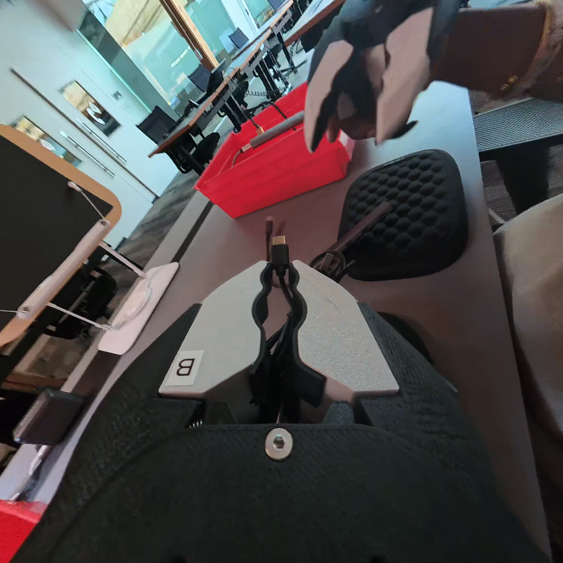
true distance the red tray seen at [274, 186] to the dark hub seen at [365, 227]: 0.226 meters.
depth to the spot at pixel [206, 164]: 3.231 meters.
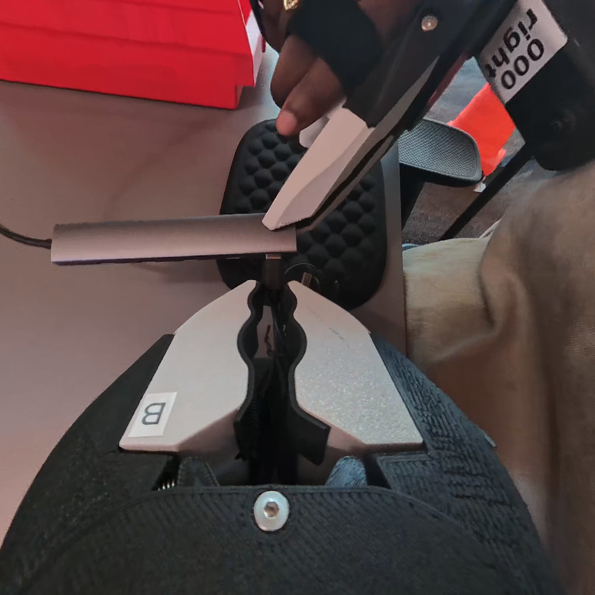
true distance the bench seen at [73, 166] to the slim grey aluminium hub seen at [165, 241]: 0.189 meters.
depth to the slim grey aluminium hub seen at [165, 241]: 0.133 meters.
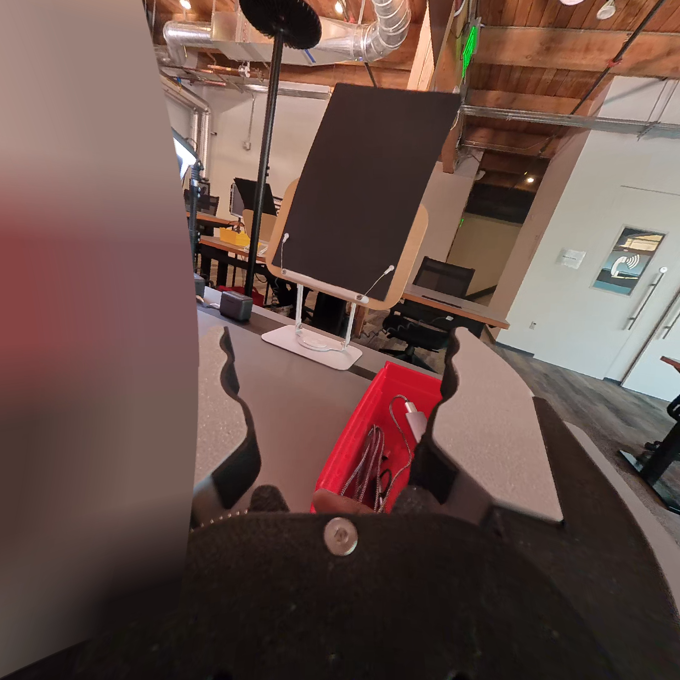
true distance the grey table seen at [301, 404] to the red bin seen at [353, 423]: 0.201 meters.
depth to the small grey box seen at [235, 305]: 0.729 meters.
